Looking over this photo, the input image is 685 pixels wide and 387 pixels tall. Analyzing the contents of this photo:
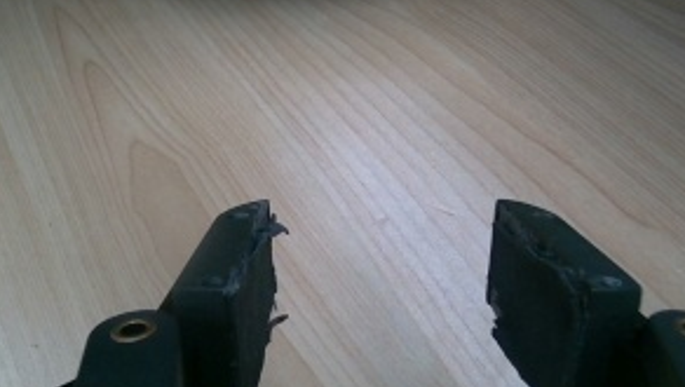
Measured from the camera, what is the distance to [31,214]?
20.2 cm

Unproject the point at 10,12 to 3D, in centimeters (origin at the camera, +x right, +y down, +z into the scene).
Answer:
(-17.4, -9.4, 26.8)

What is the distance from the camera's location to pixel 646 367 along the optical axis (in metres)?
0.066

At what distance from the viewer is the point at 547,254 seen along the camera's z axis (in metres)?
0.081

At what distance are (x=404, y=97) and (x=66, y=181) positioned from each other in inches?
5.59

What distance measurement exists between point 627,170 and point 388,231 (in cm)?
8.6

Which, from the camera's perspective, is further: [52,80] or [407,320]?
[52,80]

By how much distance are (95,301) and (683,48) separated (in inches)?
9.56

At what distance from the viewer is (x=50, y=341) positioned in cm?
17.4

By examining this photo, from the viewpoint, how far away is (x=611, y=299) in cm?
6.9

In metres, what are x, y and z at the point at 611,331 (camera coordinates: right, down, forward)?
(0.038, 0.019, 0.070)

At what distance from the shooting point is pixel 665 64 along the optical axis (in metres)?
0.198

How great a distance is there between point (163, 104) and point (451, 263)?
0.459 ft

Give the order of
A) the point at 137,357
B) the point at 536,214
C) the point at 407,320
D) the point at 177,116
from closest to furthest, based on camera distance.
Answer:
the point at 137,357, the point at 536,214, the point at 407,320, the point at 177,116

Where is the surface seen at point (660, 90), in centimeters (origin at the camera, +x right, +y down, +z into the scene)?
(12.0, -3.9, 19.3)

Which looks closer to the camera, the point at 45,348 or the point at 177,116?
the point at 45,348

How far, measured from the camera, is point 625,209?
0.561 ft

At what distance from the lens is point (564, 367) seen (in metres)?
0.074

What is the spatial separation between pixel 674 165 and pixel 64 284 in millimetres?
221

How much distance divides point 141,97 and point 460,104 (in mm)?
137

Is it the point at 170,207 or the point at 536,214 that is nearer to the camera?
the point at 536,214

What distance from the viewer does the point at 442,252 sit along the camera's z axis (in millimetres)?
172

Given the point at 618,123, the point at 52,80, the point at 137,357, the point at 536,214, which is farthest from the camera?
the point at 52,80
